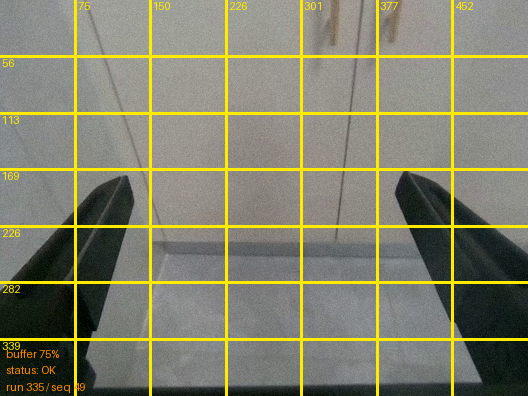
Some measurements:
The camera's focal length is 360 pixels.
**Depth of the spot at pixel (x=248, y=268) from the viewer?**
91.5 cm.

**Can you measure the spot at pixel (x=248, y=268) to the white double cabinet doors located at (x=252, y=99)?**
46.2 cm.

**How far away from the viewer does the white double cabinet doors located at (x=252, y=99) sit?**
61.4 cm.

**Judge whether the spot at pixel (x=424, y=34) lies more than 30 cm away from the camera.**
Yep.

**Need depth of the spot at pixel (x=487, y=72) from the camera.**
58.1 cm.

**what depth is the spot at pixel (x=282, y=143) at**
66.9 cm.

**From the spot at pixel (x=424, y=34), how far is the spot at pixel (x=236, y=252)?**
63.3 cm.

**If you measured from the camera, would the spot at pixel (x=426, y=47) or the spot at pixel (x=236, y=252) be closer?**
The spot at pixel (x=426, y=47).

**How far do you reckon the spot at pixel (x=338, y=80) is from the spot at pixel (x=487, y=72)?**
23.0 cm.

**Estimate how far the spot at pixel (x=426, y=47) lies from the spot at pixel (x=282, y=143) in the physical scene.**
27.0 cm.

